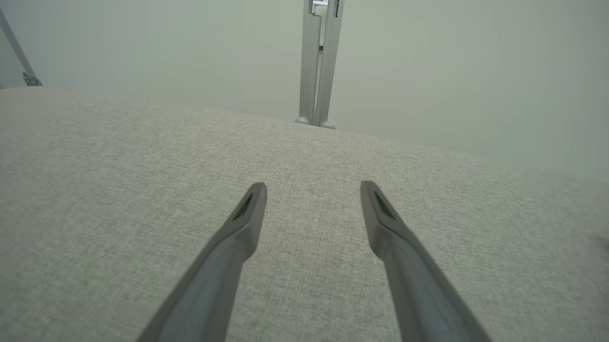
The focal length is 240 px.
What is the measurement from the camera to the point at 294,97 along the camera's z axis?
1.910 ft

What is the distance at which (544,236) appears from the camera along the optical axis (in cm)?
16.9

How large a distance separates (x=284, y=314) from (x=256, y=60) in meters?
0.558

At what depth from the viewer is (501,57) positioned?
1.403 feet

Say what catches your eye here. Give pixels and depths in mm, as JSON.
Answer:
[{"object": "grey upright post", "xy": [319, 61], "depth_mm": 524}]

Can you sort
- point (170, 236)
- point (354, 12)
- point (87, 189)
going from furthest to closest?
point (354, 12), point (87, 189), point (170, 236)

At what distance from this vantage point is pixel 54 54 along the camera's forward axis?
70.1 cm

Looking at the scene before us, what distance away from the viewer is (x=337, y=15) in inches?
18.14

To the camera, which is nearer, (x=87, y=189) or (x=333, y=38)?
(x=87, y=189)

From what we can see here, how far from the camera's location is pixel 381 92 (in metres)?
0.523

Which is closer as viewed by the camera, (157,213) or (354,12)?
(157,213)

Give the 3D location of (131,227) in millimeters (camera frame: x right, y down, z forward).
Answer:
(-110, 37, 145)

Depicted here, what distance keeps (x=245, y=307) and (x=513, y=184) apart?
26.2 cm

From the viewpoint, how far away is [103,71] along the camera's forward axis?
689 millimetres

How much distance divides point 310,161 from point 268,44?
42.0cm

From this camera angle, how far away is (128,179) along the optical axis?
0.588 feet

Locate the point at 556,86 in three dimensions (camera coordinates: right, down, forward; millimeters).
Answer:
(482, -161, 427)

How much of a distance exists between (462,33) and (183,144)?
1.667 ft
